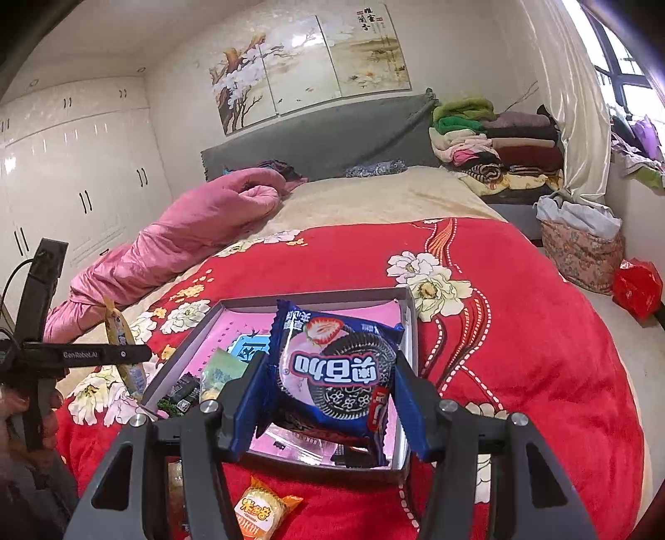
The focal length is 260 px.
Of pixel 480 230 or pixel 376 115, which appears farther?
pixel 376 115

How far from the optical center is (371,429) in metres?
0.088

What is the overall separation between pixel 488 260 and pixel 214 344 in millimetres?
454

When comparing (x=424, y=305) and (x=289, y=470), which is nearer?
(x=289, y=470)

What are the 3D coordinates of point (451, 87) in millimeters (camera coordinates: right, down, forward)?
(1002, -1674, 1413)

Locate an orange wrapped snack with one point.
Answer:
(259,513)

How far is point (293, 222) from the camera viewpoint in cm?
87.9

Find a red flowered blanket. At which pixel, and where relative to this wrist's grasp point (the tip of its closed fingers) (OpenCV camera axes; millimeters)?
(519, 373), offset (181, 43, 56)

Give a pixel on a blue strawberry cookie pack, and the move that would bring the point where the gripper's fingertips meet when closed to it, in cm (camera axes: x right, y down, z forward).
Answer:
(336, 364), offset (0.2, -0.7, -3.1)

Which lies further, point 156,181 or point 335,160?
point 156,181

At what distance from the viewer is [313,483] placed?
0.161 meters

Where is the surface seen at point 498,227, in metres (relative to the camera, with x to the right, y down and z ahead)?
(0.376, -0.141, 0.466)

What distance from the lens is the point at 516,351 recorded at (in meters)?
0.204

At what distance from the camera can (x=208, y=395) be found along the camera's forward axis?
0.221m

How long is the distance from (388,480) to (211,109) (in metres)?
2.963

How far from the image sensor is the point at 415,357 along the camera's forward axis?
8.67 inches

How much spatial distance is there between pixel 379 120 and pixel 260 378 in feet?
6.936

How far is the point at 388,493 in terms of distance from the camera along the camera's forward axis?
0.144 metres

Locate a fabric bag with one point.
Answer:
(582, 254)

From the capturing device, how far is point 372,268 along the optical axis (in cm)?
44.1

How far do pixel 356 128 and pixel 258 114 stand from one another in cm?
98.9
